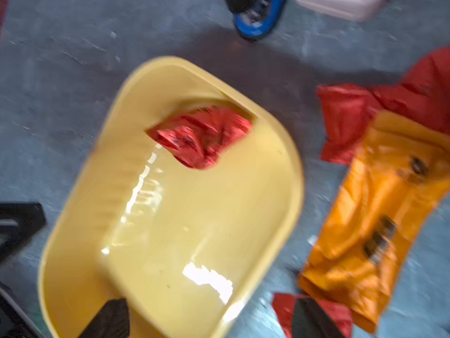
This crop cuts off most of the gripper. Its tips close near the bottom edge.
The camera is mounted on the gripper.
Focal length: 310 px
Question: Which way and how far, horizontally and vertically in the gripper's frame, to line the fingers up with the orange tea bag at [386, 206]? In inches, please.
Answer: 4.3 in right; 1.1 in down.

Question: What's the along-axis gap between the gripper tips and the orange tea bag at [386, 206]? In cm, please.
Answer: 9.2 cm.

